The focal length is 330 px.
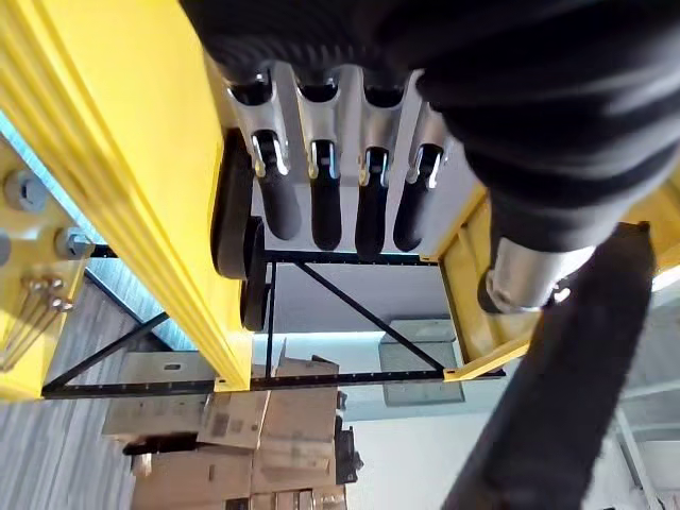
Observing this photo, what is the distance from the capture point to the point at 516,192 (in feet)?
0.216

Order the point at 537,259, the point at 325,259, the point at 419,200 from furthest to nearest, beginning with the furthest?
the point at 325,259
the point at 419,200
the point at 537,259

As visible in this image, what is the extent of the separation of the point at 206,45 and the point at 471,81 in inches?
2.40

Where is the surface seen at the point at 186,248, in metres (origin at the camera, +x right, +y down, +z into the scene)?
(-0.179, -0.026, 0.371)

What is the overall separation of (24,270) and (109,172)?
0.609 m

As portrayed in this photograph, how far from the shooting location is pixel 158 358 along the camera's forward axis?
1276 mm

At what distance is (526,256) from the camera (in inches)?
3.67

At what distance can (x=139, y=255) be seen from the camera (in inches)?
13.25

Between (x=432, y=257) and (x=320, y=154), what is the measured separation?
1.027 metres

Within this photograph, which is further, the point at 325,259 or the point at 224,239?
the point at 325,259

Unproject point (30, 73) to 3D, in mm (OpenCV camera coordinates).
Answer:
(-176, -110, 182)

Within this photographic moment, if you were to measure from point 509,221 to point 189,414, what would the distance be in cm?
140.6

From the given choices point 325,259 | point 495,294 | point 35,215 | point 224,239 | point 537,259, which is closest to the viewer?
point 537,259

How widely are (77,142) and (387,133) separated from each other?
0.708ft

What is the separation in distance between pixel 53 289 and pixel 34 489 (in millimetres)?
566

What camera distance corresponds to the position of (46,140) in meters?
0.219

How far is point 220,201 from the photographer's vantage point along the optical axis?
0.494 m

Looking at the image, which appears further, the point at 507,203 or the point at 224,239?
the point at 224,239

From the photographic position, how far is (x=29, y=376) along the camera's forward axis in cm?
66.4

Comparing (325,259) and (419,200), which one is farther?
(325,259)

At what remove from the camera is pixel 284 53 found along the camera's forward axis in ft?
0.235

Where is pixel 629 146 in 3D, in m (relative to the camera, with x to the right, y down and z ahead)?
(0.044, -0.019, 0.051)

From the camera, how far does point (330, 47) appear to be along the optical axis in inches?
2.54
